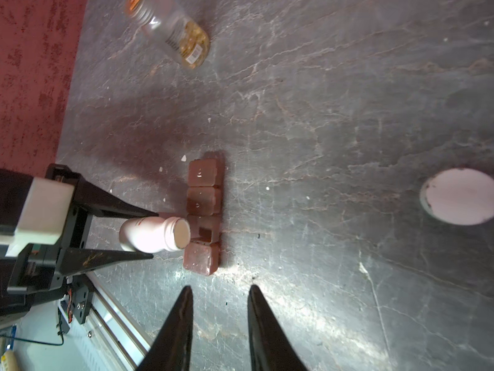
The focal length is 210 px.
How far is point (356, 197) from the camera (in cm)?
16.4
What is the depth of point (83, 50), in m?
0.55
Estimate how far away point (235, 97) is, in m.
0.24
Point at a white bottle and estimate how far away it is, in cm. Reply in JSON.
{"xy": [151, 235], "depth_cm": 19.5}
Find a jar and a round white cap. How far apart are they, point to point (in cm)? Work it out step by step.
Jar: pixel (168, 26), depth ~ 23.1 cm
Round white cap: pixel (460, 195), depth ~ 12.3 cm
Offset across the image ~ 26.0 cm
Depth offset = 23.1 - 12.3 = 10.8 cm
Total distance = sqrt(offset across the image**2 + depth offset**2) = sqrt(26.0**2 + 10.8**2) = 28.2 cm
